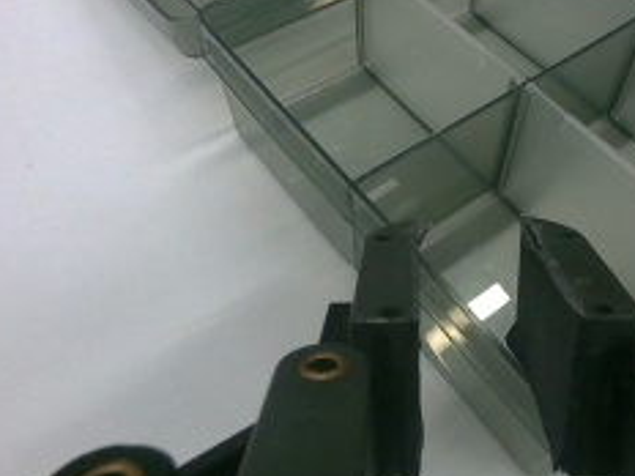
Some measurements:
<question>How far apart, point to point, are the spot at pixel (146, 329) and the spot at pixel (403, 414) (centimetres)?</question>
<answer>Approximately 9.2 centimetres</answer>
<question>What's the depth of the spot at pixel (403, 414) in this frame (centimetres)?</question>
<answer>Approximately 7.5 centimetres</answer>
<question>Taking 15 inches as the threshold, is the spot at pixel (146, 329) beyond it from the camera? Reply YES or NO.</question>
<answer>NO</answer>
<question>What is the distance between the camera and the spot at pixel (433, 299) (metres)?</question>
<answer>Approximately 0.089 metres</answer>
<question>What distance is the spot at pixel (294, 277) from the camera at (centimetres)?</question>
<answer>Approximately 15.5 centimetres</answer>
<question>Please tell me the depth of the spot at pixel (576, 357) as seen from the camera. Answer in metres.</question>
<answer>Approximately 0.068 metres</answer>
